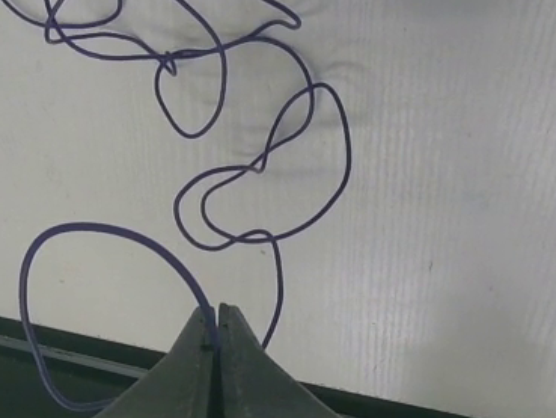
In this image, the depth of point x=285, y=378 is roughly 9.6 centimetres.
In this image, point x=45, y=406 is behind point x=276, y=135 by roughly 14.2 centimetres.
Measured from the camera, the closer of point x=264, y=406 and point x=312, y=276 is point x=264, y=406.
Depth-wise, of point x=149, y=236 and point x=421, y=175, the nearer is point x=421, y=175.
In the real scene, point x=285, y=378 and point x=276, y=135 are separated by 17.8 centimetres, point to point.
